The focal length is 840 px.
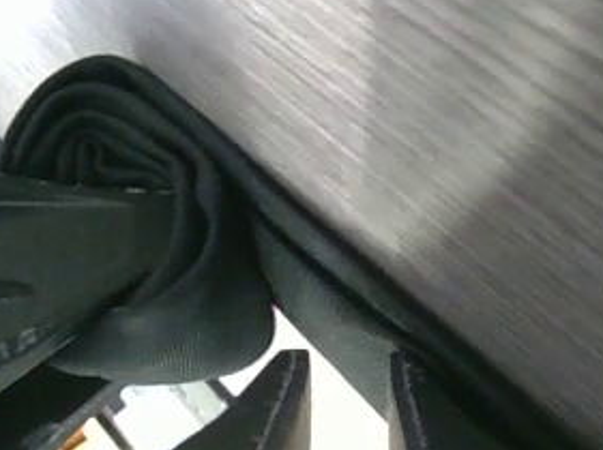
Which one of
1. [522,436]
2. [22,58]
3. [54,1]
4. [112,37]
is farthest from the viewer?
[22,58]

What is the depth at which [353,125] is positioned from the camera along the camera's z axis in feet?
0.40

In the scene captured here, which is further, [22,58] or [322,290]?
[22,58]

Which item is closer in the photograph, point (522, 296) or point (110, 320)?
point (522, 296)

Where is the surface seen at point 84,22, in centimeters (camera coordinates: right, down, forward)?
(-4.9, -4.6, 19.9)

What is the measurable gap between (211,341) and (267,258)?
0.067ft

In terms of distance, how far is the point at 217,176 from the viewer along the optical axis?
167 millimetres

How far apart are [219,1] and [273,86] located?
0.01 m

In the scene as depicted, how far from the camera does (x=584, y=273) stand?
9.7 centimetres

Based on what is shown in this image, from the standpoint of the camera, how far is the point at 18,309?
0.509 ft

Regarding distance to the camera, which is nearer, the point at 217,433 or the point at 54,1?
the point at 217,433

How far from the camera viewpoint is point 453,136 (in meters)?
0.10

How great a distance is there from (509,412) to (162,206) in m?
0.08

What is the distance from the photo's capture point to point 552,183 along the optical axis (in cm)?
9.2

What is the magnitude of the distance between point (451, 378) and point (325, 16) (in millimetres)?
62

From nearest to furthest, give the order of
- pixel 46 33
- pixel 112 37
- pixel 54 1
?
pixel 112 37, pixel 54 1, pixel 46 33

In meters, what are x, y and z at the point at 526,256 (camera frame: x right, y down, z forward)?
(0.028, 0.004, 0.104)

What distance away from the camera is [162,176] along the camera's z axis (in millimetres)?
175

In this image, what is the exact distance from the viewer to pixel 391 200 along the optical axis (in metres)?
0.13

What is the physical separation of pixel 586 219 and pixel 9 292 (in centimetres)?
10.8

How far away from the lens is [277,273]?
6.90 inches

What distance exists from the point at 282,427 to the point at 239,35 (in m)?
0.06

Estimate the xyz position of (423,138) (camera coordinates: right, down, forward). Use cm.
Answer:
(1.6, -1.1, 10.8)
